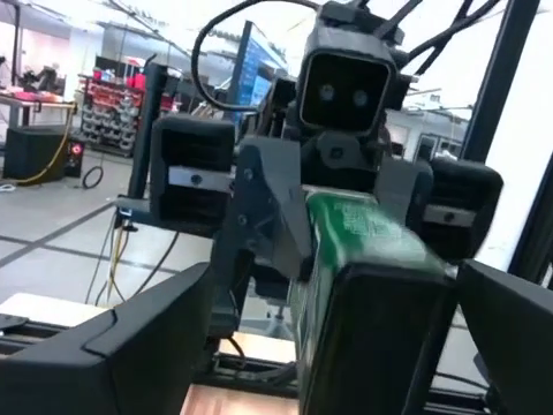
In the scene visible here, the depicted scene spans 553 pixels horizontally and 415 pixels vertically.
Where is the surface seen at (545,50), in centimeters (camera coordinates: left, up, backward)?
(-288.3, 168.7, -378.0)

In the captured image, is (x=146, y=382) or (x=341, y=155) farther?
(x=341, y=155)

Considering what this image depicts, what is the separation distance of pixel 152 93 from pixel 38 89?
490.4cm

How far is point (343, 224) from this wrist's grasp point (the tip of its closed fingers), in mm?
18

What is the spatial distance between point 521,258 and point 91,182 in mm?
5250

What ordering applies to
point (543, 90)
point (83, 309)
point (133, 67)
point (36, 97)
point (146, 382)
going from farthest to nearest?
point (133, 67)
point (36, 97)
point (543, 90)
point (83, 309)
point (146, 382)

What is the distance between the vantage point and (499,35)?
1.810 ft

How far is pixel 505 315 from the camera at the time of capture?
3.18 inches

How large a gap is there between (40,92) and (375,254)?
19.655ft

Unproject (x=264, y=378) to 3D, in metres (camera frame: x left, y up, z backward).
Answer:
(0.021, -0.308, -0.670)

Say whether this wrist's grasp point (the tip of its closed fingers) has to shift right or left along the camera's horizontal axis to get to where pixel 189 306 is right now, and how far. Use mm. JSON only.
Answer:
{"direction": "left", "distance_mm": 39}

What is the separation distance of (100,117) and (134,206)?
4.787m

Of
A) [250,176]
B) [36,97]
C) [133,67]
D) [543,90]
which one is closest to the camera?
[250,176]

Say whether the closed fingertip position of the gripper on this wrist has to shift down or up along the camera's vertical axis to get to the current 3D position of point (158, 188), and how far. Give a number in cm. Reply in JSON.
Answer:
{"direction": "up", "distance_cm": 3.0}

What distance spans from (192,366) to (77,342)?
3.7 cm

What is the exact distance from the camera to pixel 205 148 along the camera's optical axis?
19.9 centimetres

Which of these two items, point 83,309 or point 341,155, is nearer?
point 341,155

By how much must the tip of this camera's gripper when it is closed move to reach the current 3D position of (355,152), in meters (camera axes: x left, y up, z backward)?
(-0.026, 0.050, -0.097)

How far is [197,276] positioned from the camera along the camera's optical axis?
0.097 metres

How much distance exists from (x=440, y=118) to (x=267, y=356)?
13.730 ft

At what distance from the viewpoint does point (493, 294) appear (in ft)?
0.279

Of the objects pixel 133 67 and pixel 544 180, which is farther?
pixel 133 67

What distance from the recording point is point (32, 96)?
4.755m

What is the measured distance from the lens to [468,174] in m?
0.195

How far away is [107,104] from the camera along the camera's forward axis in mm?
5279

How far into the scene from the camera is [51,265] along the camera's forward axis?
8.990 feet

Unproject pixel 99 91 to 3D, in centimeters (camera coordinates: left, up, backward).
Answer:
(238.7, 157.0, -523.0)
